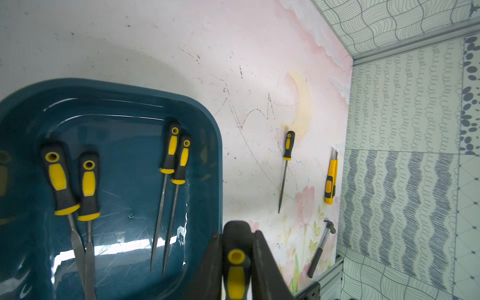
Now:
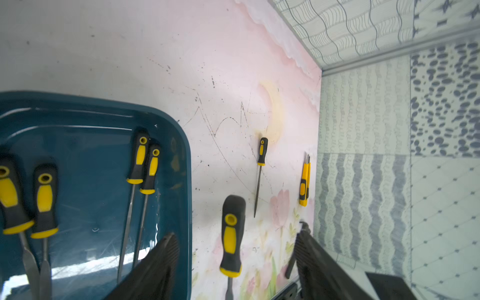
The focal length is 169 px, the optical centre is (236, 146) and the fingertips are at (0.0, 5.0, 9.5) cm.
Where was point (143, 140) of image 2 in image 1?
[175, 131]
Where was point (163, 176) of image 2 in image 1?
[193, 167]
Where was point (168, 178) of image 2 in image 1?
[197, 170]
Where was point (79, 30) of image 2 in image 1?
[117, 20]
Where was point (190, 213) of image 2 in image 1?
[221, 205]
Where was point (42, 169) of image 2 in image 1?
[86, 156]
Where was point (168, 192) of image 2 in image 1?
[198, 183]
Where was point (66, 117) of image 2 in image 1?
[106, 107]
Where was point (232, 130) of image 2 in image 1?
[259, 123]
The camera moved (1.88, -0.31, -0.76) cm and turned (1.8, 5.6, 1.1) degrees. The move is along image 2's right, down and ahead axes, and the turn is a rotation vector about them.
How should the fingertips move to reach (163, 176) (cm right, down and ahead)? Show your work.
In image 1: (193, 167)
Lens distortion: small
Without the rotation = (193, 167) rotated by (-1.8, -5.6, -1.1) degrees = (175, 174)
Shift in x = 175 − 163 = 12 px
Pixels from centre = 175 − 236 = -61 px
Depth = (focal length × move right − pixels from centre × move ahead) / shift = (169 × 1.88 − (-61) × (-0.76)) / 12 = (317.72 − 46.36) / 12 = 271.36 / 12 = 22.6 cm
Right of the camera ≈ -9.9 cm
Down from the camera ≈ 3.8 cm
Offset = (right, down, depth) − fingertips = (-9.9, 3.8, 22.6) − (0.0, 5.0, 9.5) = (-9.9, -1.2, 13.1) cm
Between the fingers? no
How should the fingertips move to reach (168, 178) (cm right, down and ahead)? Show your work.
In image 1: (197, 170)
Lens distortion: small, but non-square pixels can throw off triangulation
Depth by eye ≈ 22.9 cm
Right of the camera ≈ -9.3 cm
Down from the camera ≈ 4.2 cm
Offset = (right, down, depth) − fingertips = (-9.3, 4.2, 22.9) − (0.0, 5.0, 9.5) = (-9.3, -0.8, 13.4) cm
Between the fingers? no
